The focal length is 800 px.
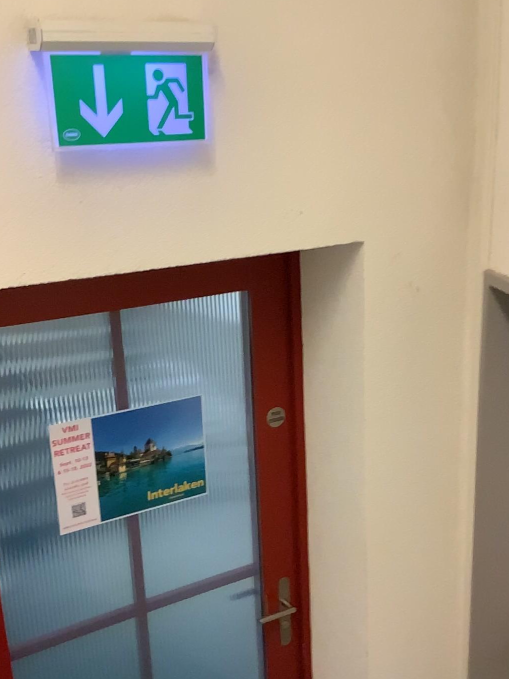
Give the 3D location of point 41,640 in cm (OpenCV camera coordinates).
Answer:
(-55, 78, 206)

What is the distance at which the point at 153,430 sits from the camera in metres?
2.09

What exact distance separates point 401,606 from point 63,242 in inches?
54.1

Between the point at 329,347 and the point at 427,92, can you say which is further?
the point at 329,347

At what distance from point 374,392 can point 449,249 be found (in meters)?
0.40

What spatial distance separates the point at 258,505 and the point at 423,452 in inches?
20.3

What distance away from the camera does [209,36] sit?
1.57 m

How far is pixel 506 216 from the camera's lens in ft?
5.99

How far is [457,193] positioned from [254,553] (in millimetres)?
1182

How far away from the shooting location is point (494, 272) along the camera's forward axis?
1889mm

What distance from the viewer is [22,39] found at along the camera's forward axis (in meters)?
1.41

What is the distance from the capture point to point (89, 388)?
205cm

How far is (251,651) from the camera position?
96.3 inches

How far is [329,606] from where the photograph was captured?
234 cm

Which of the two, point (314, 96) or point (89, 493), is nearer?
point (314, 96)

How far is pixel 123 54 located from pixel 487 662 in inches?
73.4

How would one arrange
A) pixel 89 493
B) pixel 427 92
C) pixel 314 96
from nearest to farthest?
pixel 314 96
pixel 427 92
pixel 89 493

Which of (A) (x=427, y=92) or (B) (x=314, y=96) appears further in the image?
(A) (x=427, y=92)

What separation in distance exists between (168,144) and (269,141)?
9.4 inches

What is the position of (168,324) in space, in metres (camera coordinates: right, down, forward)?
(-0.34, -0.06, 3.16)

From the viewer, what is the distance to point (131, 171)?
1571 millimetres

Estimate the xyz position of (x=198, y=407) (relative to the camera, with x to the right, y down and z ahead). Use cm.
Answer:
(-16, 19, 228)

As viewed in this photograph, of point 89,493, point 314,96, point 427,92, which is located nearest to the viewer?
point 314,96
